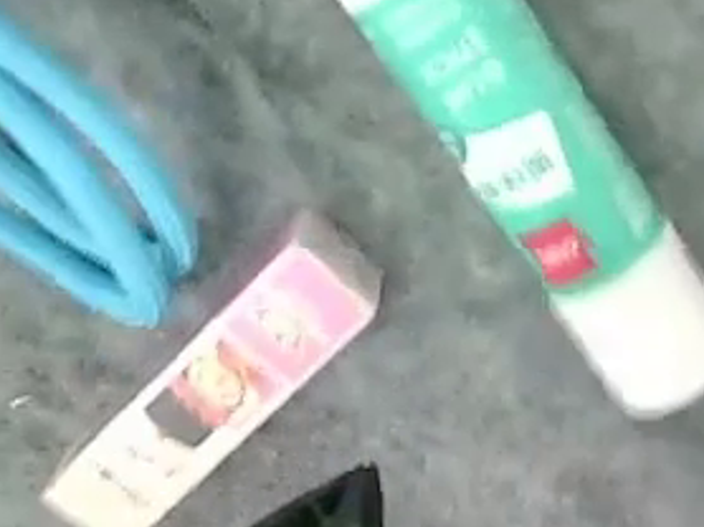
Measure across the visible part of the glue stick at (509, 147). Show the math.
Physical size: about 1.9 cm
Edge pixels: (467, 176), (585, 97)
Size in the image = sqrt((585 - 467)^2 + (176 - 97)^2) = 142 px
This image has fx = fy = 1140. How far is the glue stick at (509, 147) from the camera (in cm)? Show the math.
Depth = focal length * physical size / size in the image = 1140 * 1.9 / 142 = 15.3 cm
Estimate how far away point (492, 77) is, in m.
0.145
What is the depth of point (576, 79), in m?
0.153
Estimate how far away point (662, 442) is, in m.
0.185
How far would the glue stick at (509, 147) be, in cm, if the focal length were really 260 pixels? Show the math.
Depth = focal length * physical size / size in the image = 260 * 1.9 / 142 = 3.5 cm
